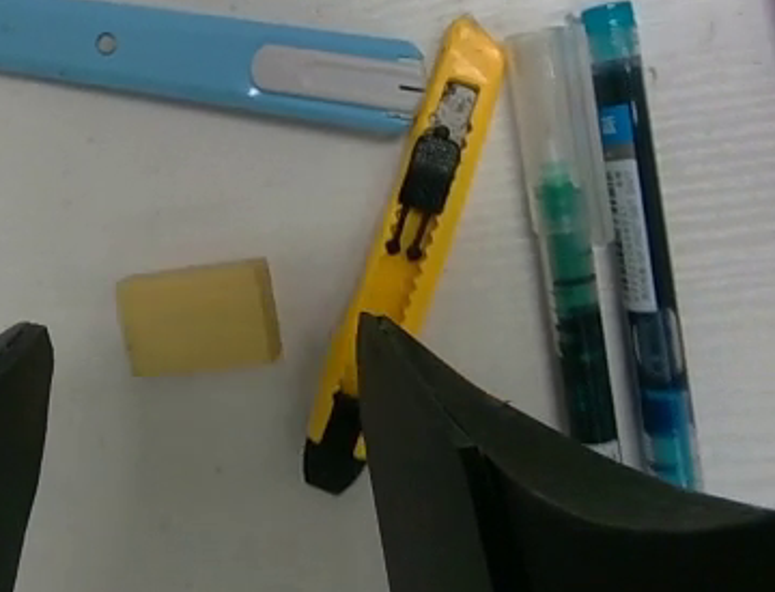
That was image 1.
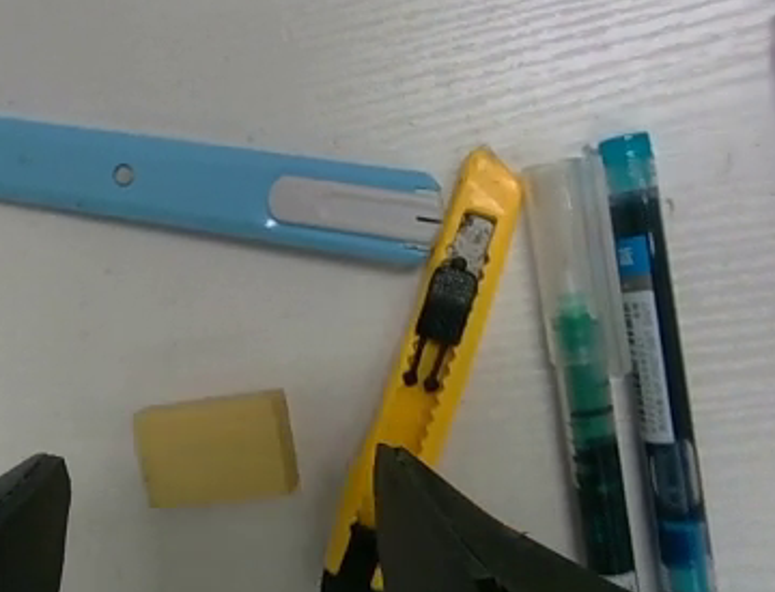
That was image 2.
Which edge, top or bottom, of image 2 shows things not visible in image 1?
top
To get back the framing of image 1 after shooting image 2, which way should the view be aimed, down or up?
down
